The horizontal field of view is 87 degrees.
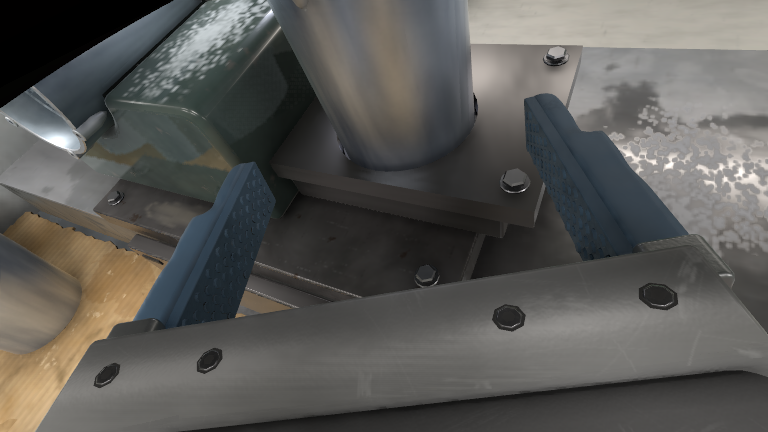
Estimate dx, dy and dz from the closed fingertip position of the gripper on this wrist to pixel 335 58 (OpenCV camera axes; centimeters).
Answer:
(-2.1, -3.9, 1.0)

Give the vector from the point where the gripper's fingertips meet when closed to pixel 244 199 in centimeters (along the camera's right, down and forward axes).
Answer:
(-4.9, 1.7, -1.2)

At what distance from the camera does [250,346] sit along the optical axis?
7.0cm

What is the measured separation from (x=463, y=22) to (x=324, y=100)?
71mm

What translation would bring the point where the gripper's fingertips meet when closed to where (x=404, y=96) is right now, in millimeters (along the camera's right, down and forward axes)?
(7, -28, 23)

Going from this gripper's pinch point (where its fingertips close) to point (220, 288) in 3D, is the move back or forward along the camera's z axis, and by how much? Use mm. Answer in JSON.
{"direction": "back", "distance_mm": 34}

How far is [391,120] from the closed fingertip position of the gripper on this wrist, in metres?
0.04

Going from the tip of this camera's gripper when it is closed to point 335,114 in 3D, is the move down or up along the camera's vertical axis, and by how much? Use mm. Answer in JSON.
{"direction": "up", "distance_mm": 26}

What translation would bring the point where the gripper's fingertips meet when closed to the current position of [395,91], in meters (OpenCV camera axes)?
(0.003, -0.030, 0.020)

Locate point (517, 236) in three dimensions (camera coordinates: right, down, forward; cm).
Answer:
(7.8, 1.2, 24.1)

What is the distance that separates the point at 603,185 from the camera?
0.10 meters

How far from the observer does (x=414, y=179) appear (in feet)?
0.68

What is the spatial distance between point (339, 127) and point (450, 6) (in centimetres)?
7.7

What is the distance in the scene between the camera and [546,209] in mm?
246

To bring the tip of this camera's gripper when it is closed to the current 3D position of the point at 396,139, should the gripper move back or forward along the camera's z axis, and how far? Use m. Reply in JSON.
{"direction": "forward", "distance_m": 0.043}

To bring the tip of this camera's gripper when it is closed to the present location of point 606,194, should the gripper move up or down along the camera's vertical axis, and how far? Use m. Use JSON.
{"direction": "down", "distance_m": 0.018}

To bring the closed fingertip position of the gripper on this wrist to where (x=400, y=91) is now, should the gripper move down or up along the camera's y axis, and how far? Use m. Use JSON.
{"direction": "up", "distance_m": 0.030}

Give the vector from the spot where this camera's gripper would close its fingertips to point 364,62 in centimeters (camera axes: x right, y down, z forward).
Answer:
(-0.9, -3.7, 0.8)

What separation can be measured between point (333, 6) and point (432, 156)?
0.09m

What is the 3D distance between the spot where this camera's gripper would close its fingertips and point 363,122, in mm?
44
